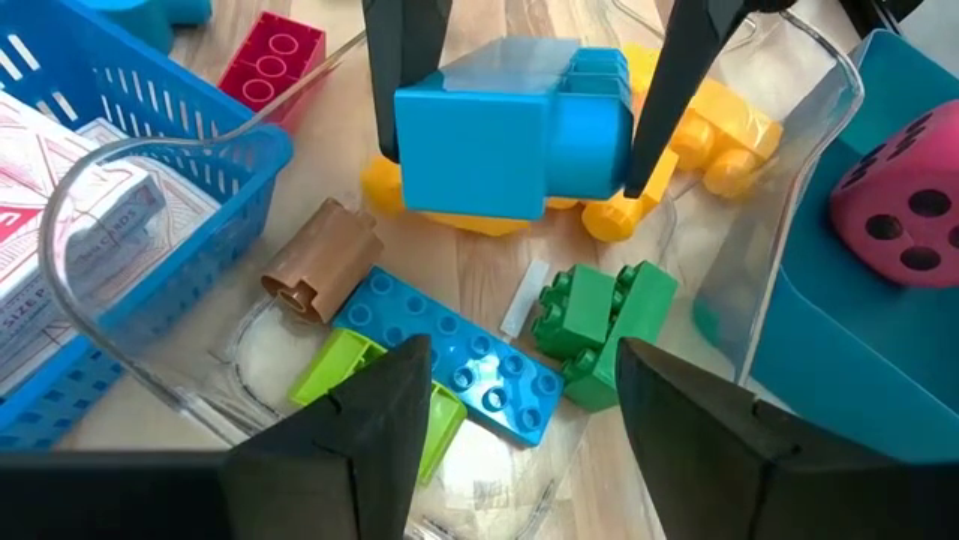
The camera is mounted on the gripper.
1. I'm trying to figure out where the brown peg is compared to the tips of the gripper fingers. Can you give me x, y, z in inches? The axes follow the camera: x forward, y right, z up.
[2.9, -2.8, 0.9]
